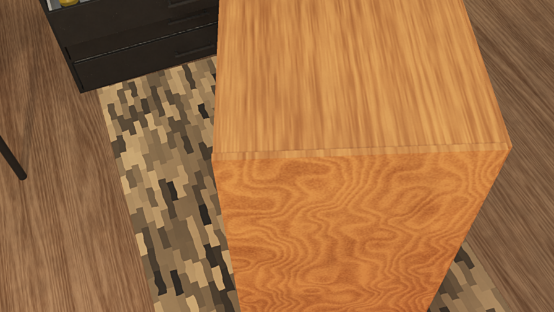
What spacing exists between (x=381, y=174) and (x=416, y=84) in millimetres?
73

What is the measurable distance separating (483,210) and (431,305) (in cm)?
100.9

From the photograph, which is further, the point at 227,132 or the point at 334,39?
the point at 334,39

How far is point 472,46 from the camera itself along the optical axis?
438mm

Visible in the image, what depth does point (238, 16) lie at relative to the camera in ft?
1.523

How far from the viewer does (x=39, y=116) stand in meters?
2.054

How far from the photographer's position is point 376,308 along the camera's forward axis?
0.605m

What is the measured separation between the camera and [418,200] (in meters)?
0.428

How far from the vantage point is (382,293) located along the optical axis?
1.875 ft

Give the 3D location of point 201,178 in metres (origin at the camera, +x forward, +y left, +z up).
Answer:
(1.014, 0.135, -0.040)

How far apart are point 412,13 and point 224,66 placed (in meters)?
0.159

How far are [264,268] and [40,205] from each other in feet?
4.964

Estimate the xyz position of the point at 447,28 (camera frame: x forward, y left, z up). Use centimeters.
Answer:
(45.1, -13.5, 10.1)

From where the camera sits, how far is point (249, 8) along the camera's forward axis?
1.540ft

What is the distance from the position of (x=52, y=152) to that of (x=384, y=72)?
175.3 cm

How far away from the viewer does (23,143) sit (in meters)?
1.981

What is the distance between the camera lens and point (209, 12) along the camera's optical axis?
80.35 inches

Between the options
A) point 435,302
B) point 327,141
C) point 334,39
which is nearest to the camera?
point 327,141

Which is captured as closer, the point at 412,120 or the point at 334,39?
the point at 412,120

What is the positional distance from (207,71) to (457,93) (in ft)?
2.676

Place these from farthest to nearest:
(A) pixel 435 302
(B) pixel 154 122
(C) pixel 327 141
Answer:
(B) pixel 154 122 > (A) pixel 435 302 > (C) pixel 327 141

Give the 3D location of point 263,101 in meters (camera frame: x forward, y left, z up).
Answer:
(0.410, 0.010, 0.039)
